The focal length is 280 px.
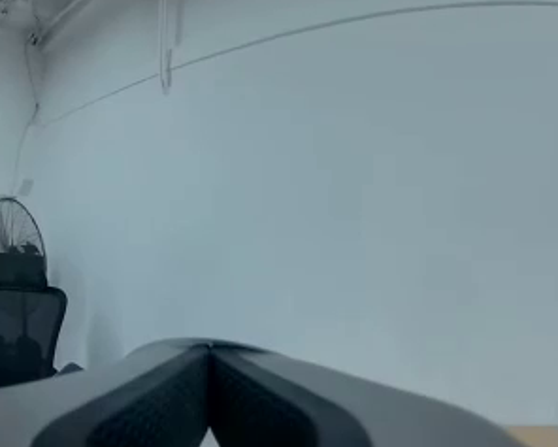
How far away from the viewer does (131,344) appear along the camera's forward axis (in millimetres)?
1353

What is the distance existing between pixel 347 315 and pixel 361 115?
0.68m

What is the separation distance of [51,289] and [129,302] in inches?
16.37

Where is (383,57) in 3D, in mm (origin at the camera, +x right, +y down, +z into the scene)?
(387, -568, 909)

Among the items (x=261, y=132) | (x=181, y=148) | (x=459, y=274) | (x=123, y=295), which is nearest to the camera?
(x=459, y=274)

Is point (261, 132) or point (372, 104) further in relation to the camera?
point (261, 132)

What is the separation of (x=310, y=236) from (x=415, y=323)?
44.9 cm

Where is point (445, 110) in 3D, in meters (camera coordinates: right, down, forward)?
(0.546, -0.349, 0.843)

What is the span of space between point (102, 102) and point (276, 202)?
1.36 meters

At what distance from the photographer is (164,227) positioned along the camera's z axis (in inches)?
49.67

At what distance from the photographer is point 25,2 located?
1.35 metres

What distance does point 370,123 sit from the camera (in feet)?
3.07

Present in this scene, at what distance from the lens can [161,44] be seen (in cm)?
125.4

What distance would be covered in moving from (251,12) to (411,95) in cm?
79.5

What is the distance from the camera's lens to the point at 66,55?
1718mm

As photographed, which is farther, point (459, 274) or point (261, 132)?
point (261, 132)

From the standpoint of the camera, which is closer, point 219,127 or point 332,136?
point 332,136

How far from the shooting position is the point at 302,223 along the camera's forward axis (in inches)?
40.28

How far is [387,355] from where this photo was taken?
90.7 centimetres

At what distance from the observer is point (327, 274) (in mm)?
990

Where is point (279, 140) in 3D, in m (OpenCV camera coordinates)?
(0.009, -0.314, 1.057)

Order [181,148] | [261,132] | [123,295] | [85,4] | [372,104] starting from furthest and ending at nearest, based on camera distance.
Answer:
1. [85,4]
2. [123,295]
3. [181,148]
4. [261,132]
5. [372,104]

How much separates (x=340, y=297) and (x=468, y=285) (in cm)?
40.6
